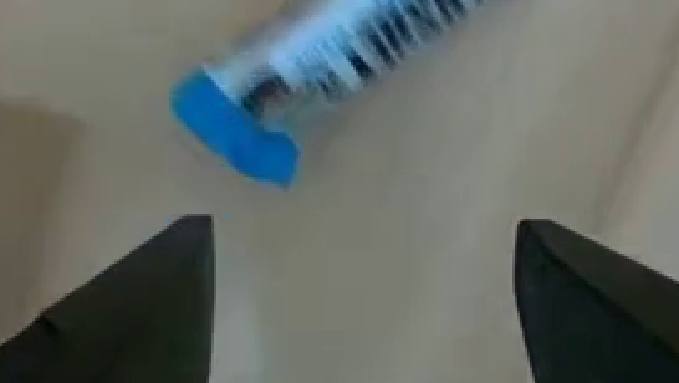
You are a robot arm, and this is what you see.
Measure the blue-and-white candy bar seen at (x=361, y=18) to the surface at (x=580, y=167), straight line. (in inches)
3 inches.
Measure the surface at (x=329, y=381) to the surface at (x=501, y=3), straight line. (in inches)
5 inches.
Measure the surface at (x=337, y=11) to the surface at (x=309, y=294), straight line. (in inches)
3 inches.
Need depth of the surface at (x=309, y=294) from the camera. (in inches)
9 inches.
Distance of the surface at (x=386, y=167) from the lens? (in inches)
8 inches.
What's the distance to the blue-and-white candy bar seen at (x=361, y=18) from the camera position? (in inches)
7 inches.
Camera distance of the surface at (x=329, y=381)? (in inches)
9 inches.
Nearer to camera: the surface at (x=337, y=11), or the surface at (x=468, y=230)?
The surface at (x=337, y=11).
